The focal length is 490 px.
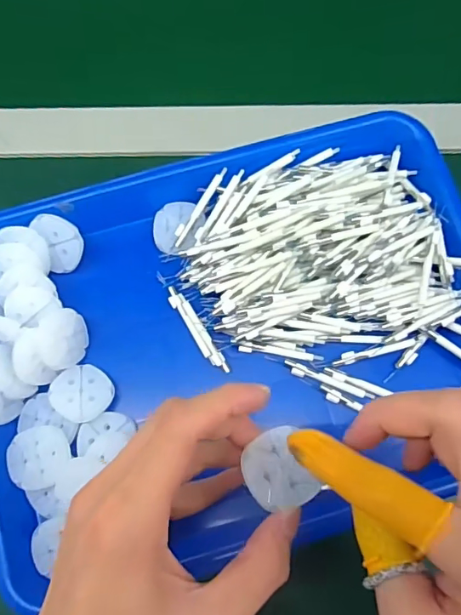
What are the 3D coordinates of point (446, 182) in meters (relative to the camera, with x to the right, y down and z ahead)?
(0.143, -0.080, 0.329)

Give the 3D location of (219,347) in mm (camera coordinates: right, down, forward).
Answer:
(-7, 27, 311)

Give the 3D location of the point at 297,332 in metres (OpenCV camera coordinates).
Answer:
(0.043, 0.017, 0.307)

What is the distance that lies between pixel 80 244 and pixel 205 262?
0.267 feet

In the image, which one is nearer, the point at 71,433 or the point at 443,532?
the point at 443,532

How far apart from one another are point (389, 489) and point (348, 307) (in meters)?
0.156

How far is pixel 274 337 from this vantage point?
12.08 inches

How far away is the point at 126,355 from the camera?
0.318m

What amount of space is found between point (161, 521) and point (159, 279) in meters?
0.184

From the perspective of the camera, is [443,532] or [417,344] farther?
[417,344]

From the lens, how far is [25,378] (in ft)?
0.936

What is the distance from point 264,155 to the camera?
0.329m

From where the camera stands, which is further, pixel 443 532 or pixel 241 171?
pixel 241 171

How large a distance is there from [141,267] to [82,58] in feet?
1.942

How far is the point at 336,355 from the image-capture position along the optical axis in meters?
0.309

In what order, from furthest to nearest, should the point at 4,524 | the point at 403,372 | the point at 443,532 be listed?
the point at 403,372 → the point at 4,524 → the point at 443,532

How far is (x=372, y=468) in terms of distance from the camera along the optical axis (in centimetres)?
17.5

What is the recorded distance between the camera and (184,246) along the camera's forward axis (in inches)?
12.84

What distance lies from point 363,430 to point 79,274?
0.721 ft

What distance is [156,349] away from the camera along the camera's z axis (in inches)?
12.52

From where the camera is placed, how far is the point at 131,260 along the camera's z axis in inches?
13.16

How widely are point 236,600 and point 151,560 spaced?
4.3cm

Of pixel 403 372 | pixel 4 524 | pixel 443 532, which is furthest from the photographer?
pixel 403 372
